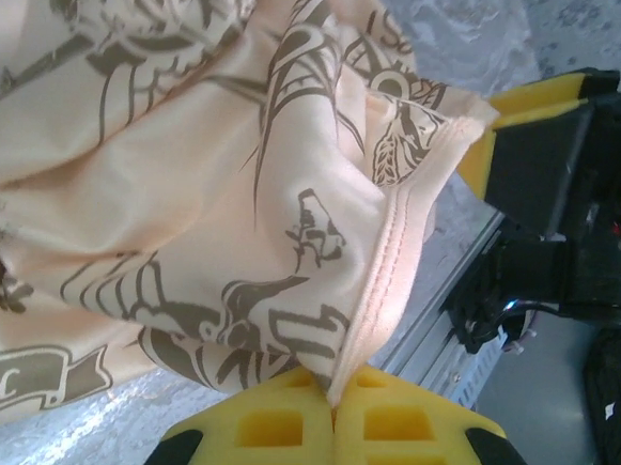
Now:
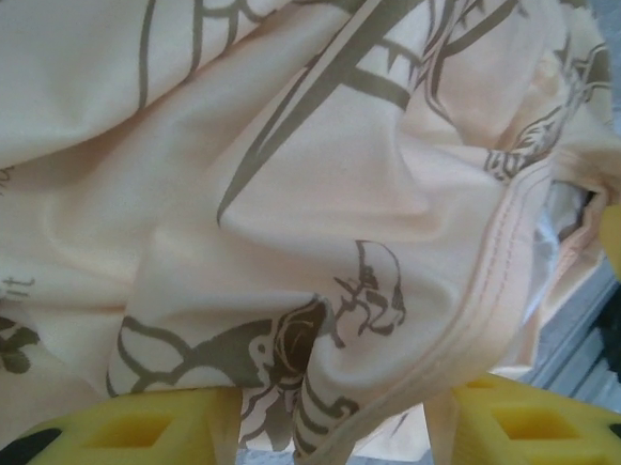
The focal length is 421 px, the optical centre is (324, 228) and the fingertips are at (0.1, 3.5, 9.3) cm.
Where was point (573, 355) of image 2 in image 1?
[428, 333]
